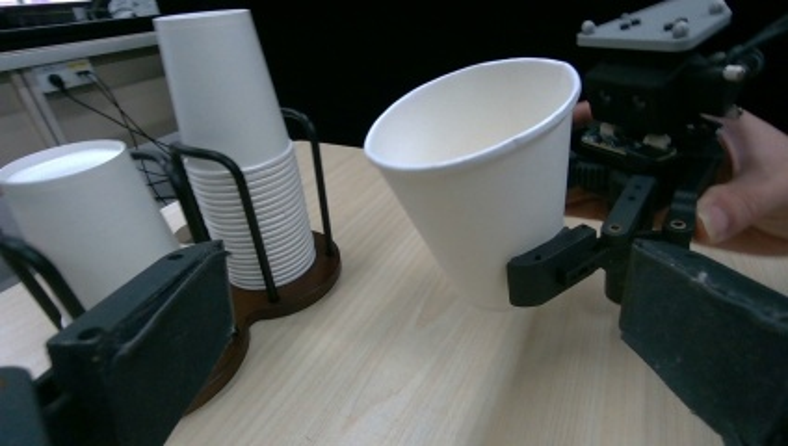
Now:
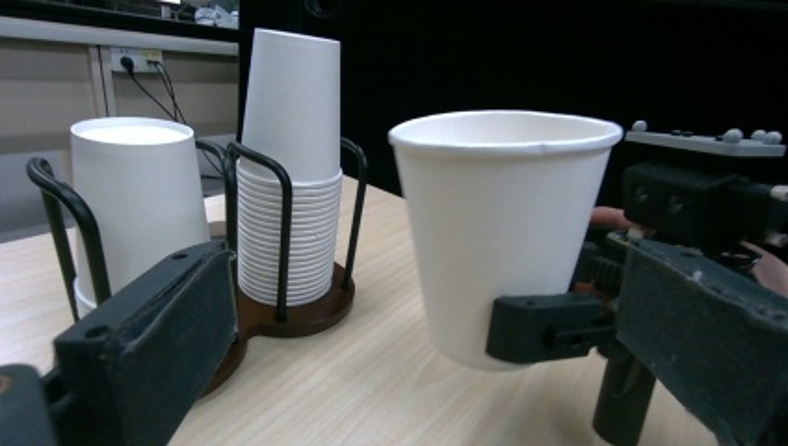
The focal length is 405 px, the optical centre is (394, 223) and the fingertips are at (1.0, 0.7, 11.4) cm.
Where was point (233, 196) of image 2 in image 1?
[188, 198]
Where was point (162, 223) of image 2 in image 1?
[126, 244]
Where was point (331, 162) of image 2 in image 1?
[278, 137]
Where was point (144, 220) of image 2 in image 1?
[103, 246]
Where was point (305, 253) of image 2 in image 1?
[279, 232]
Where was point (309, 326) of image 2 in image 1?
[304, 299]
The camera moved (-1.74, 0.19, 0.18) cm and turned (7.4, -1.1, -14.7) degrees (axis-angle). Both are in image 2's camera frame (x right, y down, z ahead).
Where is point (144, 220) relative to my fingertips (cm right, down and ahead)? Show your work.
Same point in image 1: (103, 246)
Lens distortion: small
With the camera's turn undone = (103, 246) rotated by (-7.4, 1.1, 14.7) degrees = (111, 224)
Parallax in x = 111 - 144 = -33 px
Pixels from centre = 111 - 394 = -283 px
Depth = (focal length · move right - pixels from centre · move ahead) / parallax = (405 · (-1.74) - (-283) · 0.18) / (-33) = (-704.7 - (-50.94)) / (-33) = -653.76 / (-33) = 19.8 cm
Right of the camera = (x - centre x) · depth / focal length = (144 - 394) · 19.8 / 405 = -12.2 cm
Down from the camera = (y - centre y) · depth / focal length = (220 - 223) · 19.8 / 405 = -0.1 cm
Offset = (right, down, depth) - fingertips = (-12.2, -0.1, 19.8) - (1.0, 0.7, 11.4) = (-13.2, -0.8, 8.4) cm
Between the fingers? no
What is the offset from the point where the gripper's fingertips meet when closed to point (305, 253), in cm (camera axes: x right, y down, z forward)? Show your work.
Same point in image 1: (279, 232)
Lens distortion: small
With the camera's turn undone = (279, 232) rotated by (-7.4, 1.1, 14.7) degrees = (281, 255)
Parallax in x = 281 - 305 = -24 px
Pixels from centre = 281 - 394 = -113 px
Depth = (focal length · move right - pixels from centre · move ahead) / parallax = (405 · (-1.74) - (-113) · 0.18) / (-24) = (-704.7 - (-20.34)) / (-24) = -684.36 / (-24) = 28.5 cm
Right of the camera = (x - centre x) · depth / focal length = (305 - 394) · 28.5 / 405 = -6.3 cm
Down from the camera = (y - centre y) · depth / focal length = (253 - 223) · 28.5 / 405 = 2.1 cm
Offset = (right, down, depth) - fingertips = (-6.3, 2.1, 28.5) - (1.0, 0.7, 11.4) = (-7.3, 1.4, 17.1) cm
Between the fingers? no
